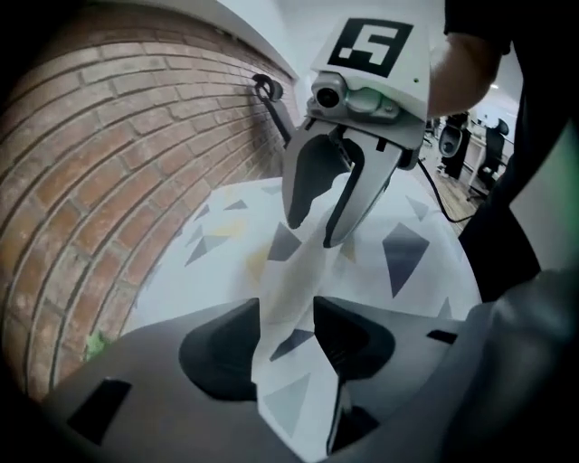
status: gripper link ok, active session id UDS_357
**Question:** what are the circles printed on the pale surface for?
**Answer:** the shapes printed on it are actually triangles, not circles.

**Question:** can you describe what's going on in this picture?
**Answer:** a gripper camera looks out over a pale surface printed with triangles, next to a brick wall. a second gripper with a black and white marker on top reaches in from the upper right, with a person's arm behind it. there's some office-looking furniture in the background on the right.

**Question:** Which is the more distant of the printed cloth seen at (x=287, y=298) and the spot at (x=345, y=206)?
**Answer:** The printed cloth seen at (x=287, y=298).

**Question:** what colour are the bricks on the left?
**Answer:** reddish brown

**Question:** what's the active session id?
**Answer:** UDS_357

